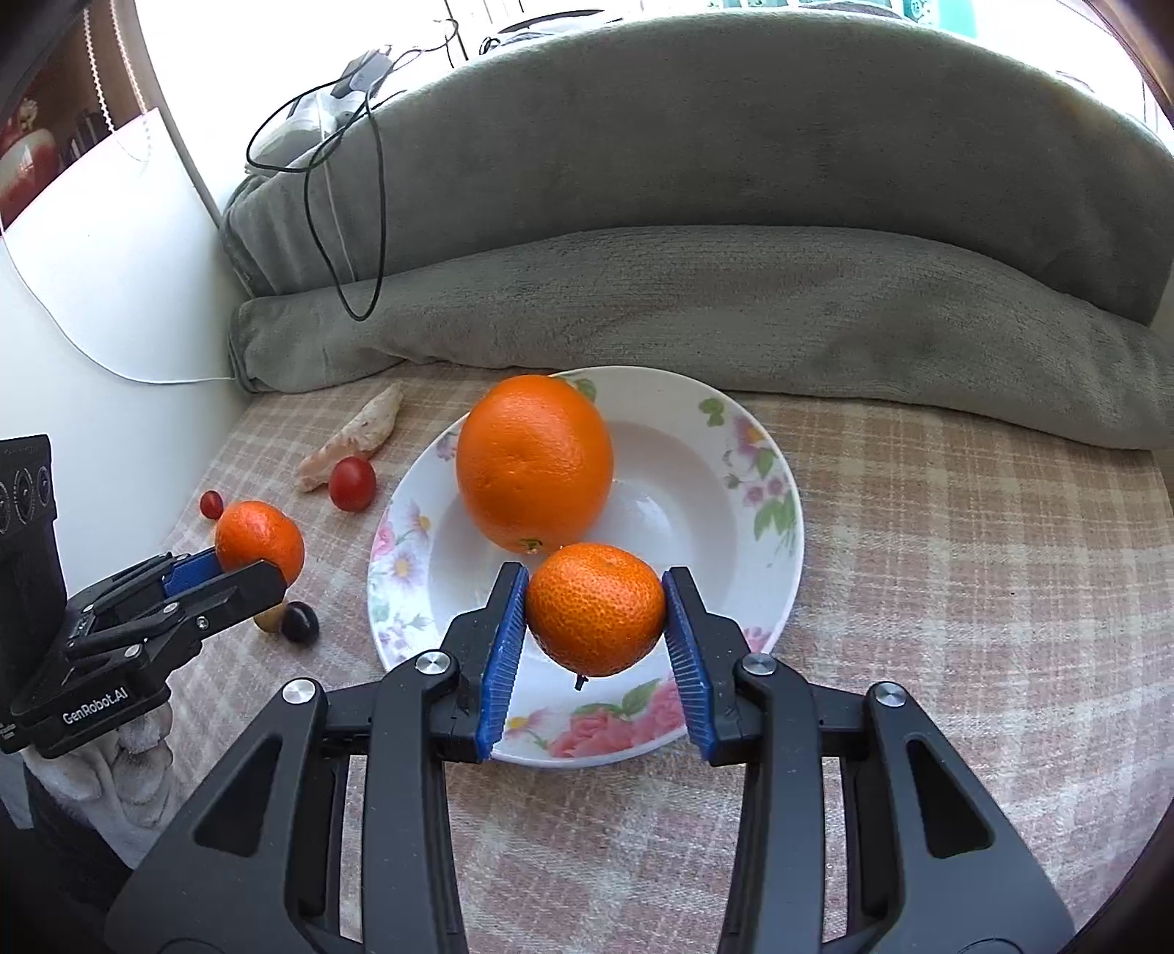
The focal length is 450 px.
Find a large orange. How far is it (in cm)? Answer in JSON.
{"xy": [536, 445], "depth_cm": 16.1}
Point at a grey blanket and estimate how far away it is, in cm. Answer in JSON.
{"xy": [878, 127], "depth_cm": 13.7}
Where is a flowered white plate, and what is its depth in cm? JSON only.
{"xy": [703, 492], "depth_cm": 18.7}
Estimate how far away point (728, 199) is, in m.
0.205
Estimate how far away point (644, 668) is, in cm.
14.6
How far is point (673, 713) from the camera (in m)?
0.122
